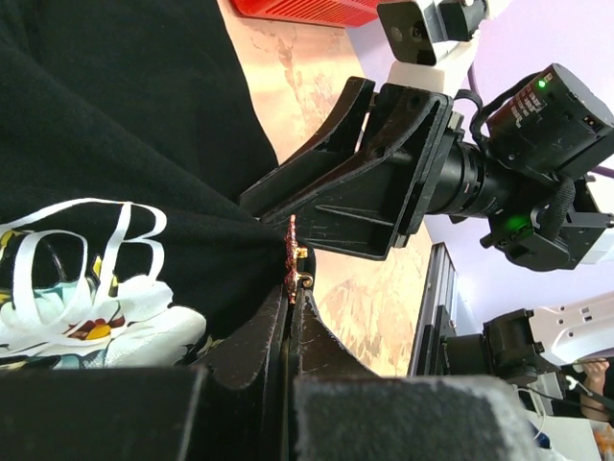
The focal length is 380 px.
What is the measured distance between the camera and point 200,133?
0.257 metres

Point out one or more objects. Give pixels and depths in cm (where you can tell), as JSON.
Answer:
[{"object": "brooch", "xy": [292, 252]}, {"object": "clothing", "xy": [125, 115], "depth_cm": 20.6}]

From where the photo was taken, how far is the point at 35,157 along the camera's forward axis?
0.157 meters

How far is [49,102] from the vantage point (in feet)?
0.518

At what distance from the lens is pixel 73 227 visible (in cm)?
13.7

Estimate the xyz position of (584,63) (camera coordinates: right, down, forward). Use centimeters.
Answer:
(42.4, -26.5, 57.8)

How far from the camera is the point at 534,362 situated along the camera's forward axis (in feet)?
1.566

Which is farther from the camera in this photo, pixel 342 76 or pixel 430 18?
pixel 342 76

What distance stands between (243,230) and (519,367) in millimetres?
467

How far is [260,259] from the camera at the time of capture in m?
0.196

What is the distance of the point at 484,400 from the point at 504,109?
0.270m

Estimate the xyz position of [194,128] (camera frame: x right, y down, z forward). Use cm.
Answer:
(-8.0, -7.1, 25.2)

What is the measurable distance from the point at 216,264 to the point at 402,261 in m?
0.417

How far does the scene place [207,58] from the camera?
28.6 cm

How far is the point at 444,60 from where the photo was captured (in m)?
0.223

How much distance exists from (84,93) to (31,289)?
0.108 m

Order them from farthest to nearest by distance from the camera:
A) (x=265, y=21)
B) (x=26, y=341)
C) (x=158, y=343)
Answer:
(x=265, y=21) > (x=158, y=343) > (x=26, y=341)

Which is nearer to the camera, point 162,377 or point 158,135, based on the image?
point 162,377
